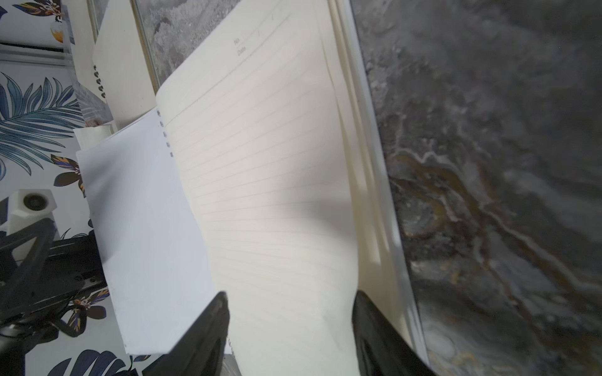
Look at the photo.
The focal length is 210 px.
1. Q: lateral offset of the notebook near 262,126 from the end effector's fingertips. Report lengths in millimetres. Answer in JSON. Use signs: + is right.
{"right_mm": -19}
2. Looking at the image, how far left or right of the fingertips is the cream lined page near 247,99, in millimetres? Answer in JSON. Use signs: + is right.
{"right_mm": -28}
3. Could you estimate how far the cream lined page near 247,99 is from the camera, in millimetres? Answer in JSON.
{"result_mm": 127}
